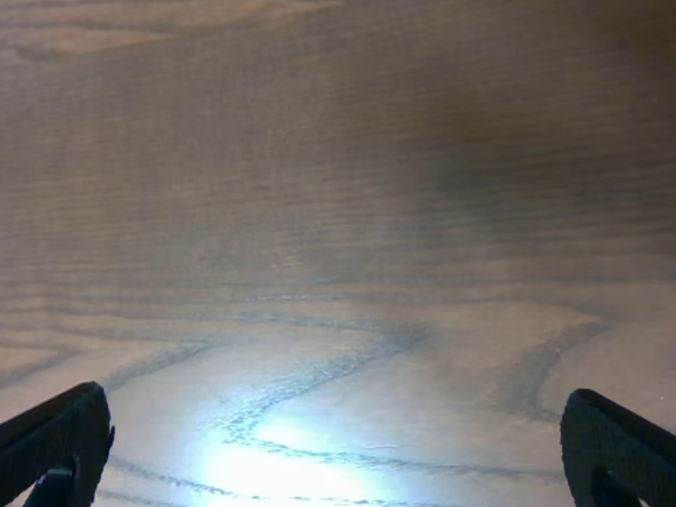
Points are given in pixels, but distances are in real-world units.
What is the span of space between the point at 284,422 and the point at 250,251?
0.091 metres

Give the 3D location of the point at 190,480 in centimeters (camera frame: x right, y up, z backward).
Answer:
(-7.8, -12.0, -24.5)

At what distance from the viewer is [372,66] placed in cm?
24.8

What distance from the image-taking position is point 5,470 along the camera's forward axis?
66 millimetres

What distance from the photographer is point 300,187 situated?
0.249m

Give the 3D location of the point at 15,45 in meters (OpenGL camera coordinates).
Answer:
(-0.206, 0.133, -0.292)

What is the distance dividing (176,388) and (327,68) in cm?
19.1

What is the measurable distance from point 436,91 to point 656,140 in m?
0.106

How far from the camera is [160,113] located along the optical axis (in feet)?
0.880

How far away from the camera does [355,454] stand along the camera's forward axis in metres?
0.231

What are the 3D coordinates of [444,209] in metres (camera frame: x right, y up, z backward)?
(0.053, 0.022, -0.234)

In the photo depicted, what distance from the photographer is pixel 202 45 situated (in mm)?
267

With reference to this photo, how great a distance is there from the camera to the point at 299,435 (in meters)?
0.237

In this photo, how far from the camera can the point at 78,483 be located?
85 millimetres

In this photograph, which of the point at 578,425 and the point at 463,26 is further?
the point at 463,26

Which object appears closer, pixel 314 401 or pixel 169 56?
pixel 314 401

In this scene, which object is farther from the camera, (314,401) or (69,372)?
(69,372)

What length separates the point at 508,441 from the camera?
0.220 m

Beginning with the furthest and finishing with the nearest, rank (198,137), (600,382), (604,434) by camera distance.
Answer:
(198,137), (600,382), (604,434)

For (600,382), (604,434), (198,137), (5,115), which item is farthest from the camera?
(5,115)

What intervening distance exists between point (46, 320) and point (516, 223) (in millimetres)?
265

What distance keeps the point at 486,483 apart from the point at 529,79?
0.197 m
